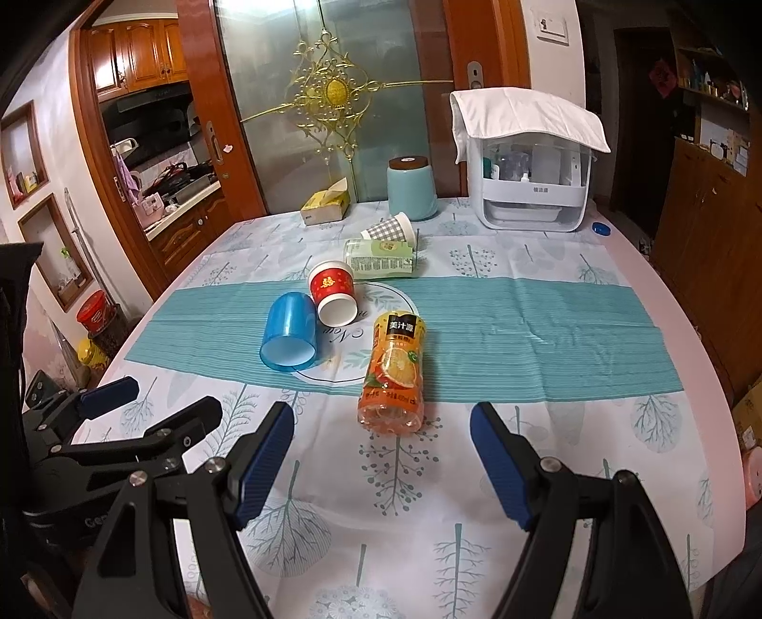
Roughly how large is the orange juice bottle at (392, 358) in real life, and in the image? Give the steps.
True span ~ 13.0 cm
Endpoints: (389, 433), (395, 311)
Span in the image = sqrt((395 - 389)**2 + (433 - 311)**2) = 122 px
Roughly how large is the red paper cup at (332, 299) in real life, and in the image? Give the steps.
True span ~ 9.5 cm
Endpoints: (327, 261), (337, 326)
Span in the image = sqrt((337 - 327)**2 + (326 - 261)**2) = 66 px
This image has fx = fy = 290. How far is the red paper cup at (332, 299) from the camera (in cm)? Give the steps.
Depth = focal length * true span / span in the image = 290 * 9.5 / 66 = 41.7 cm
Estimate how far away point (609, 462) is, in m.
0.210
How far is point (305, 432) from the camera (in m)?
0.297
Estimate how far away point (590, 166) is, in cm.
40.6
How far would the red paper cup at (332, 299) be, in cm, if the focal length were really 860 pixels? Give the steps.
Depth = focal length * true span / span in the image = 860 * 9.5 / 66 = 123.8 cm
